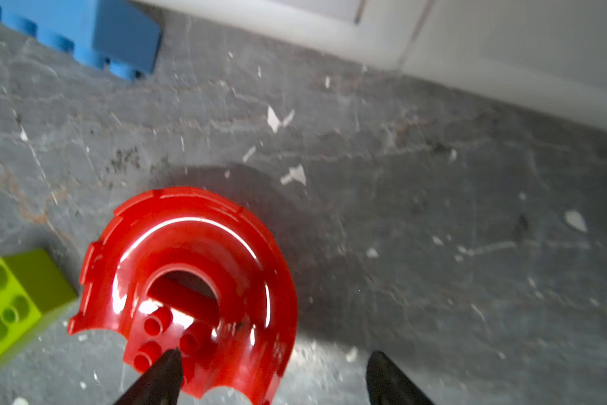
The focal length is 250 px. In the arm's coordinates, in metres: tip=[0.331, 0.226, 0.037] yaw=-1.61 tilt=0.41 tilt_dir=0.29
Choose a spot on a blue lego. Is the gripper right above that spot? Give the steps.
Blue lego: at (105, 31)
Where the gripper would land: (275, 353)
Error right in the image ≈ -0.059 m
Error up in the image ≈ 0.114 m
Image right, in the arm's axes = (cos(yaw), sin(yaw)) = (cos(-1.61), sin(-1.61)) = (-0.039, -0.999)
Image up, in the arm's axes = (-sin(yaw), cos(yaw)) = (0.999, -0.039)
Move = error right × image right + error up × image up = -0.059 × (-0.039, -0.999) + 0.114 × (0.999, -0.039) = (0.116, 0.054) m
Goal = tip + move = (0.331, 0.226) + (0.116, 0.054) = (0.447, 0.280) m
Length of the move = √(0.116² + 0.054²) = 0.128 m
Lined up (within 0.02 m)? 0.128 ≥ 0.02, so no
